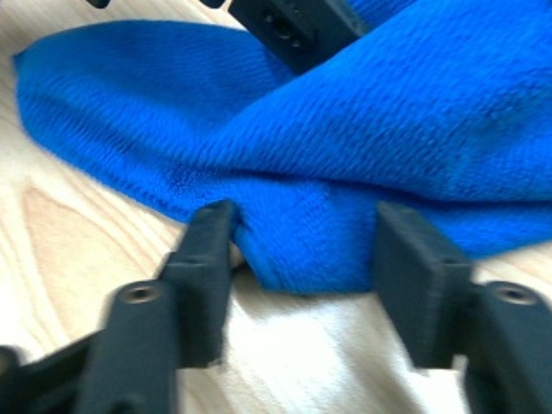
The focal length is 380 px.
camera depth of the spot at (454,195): 3.6 inches
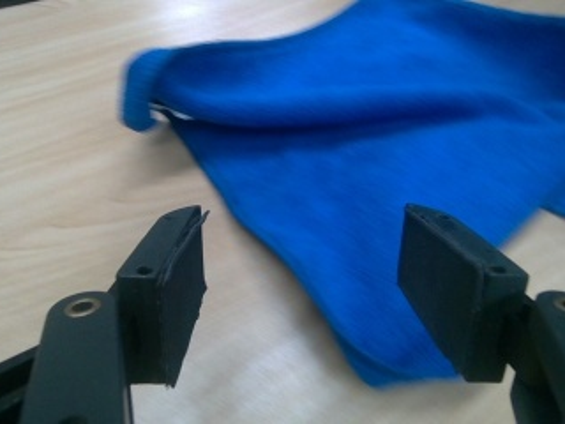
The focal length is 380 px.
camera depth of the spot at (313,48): 10.8 inches
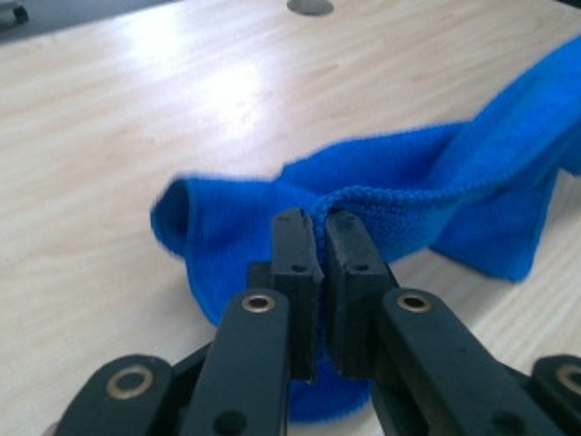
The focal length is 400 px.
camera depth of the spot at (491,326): 7.5 inches
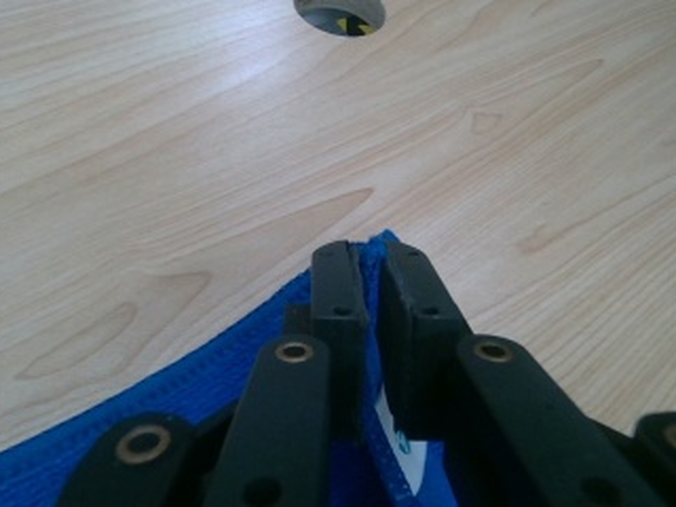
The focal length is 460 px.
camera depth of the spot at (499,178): 7.9 inches
